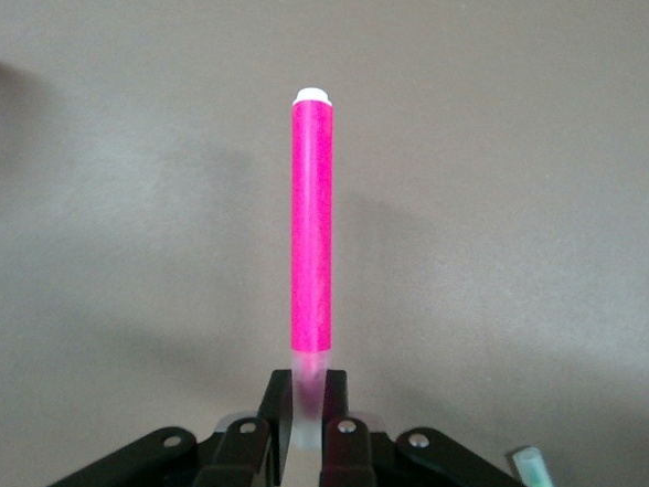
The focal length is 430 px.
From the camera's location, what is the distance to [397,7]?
0.27 metres

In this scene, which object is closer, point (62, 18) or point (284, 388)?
point (284, 388)

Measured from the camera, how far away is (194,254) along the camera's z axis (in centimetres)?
25.5

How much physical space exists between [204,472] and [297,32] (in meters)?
0.25

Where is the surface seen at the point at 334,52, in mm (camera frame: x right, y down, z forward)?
(7, -118, 267)

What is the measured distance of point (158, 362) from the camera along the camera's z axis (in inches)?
9.78

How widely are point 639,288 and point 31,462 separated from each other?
14.57 inches

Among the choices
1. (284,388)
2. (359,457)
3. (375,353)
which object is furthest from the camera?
(375,353)

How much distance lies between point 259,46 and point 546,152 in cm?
18.9

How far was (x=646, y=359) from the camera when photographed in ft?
0.81

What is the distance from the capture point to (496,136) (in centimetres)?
26.1

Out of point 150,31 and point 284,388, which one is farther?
point 150,31

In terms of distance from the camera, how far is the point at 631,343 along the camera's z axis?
9.79 inches

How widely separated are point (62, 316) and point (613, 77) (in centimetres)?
36.6

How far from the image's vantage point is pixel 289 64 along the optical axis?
0.27 m

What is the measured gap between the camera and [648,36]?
10.52 inches

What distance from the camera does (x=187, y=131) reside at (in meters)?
0.26

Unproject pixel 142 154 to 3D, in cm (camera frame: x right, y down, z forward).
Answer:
(-10.9, -5.4, 26.0)

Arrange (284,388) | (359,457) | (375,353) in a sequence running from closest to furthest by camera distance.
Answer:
(359,457) < (284,388) < (375,353)

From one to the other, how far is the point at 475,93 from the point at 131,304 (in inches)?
9.59

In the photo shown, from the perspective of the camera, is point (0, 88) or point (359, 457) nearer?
point (359, 457)

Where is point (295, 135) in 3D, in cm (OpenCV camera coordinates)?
(-1.0, -3.8, 15.0)

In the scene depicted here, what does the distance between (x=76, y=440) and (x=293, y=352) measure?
0.17 meters
